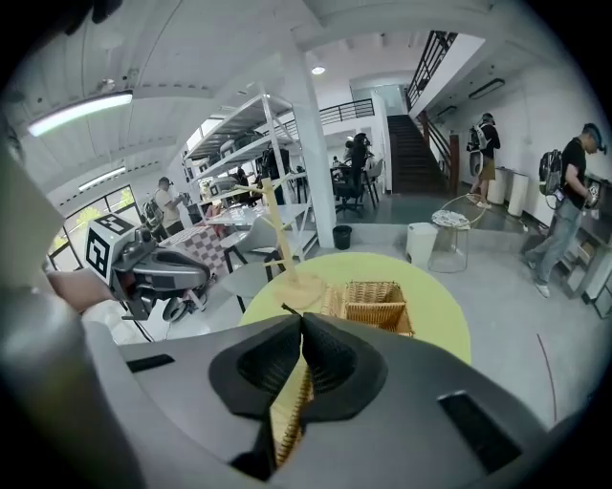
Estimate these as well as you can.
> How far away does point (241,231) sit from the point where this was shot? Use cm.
Looks like 301.8 cm.
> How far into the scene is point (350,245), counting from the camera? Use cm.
193.3 cm.
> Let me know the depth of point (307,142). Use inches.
The depth is 56.9 in.
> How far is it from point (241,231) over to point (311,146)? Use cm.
Approximately 230.5 cm.
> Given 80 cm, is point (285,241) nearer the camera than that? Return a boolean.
True
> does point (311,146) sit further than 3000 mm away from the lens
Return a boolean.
False
